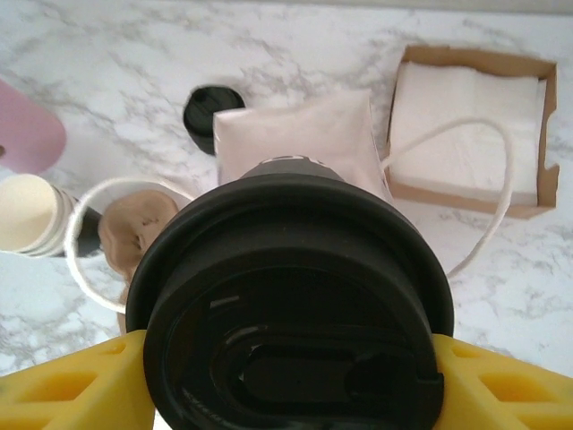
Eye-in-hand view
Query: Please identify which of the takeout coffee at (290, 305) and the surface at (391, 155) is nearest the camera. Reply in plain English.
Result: The takeout coffee at (290, 305) is in front.
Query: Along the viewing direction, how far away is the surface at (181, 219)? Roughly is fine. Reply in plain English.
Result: About 0.08 metres from the camera.
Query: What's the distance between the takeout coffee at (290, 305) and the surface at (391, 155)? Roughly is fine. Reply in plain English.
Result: Around 0.45 metres, point to point.
